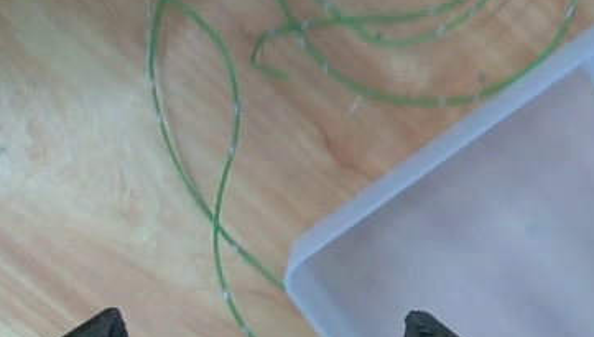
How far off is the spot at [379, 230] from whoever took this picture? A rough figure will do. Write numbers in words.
Thirty centimetres
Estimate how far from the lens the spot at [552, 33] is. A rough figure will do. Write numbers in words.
Thirty centimetres
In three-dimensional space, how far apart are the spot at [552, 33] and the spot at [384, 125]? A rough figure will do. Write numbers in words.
Eight centimetres
